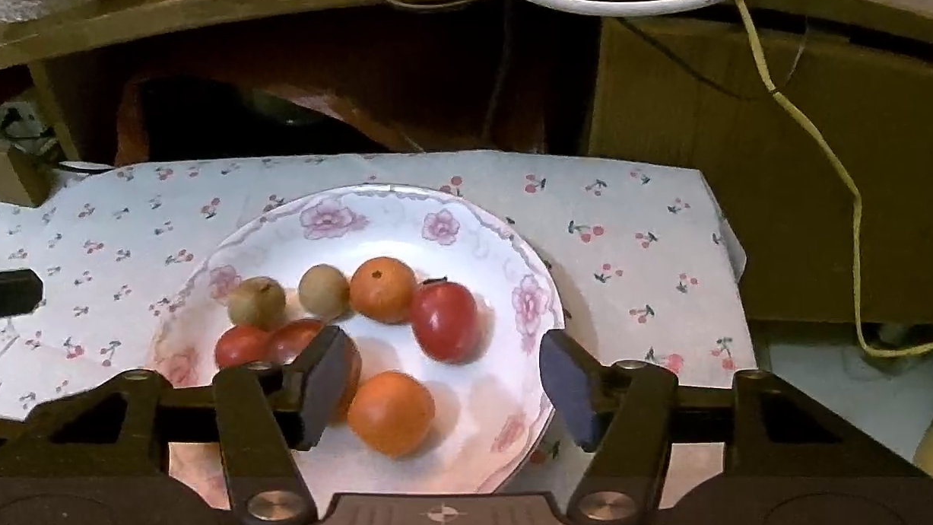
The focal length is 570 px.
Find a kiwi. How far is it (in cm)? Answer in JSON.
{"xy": [258, 300], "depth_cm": 24.7}
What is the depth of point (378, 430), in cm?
20.0
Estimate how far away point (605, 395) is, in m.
0.092
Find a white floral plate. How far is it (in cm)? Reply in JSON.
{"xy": [494, 411], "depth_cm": 21.1}
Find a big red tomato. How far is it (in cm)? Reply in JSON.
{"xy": [443, 307], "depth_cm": 23.4}
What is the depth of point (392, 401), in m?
0.202
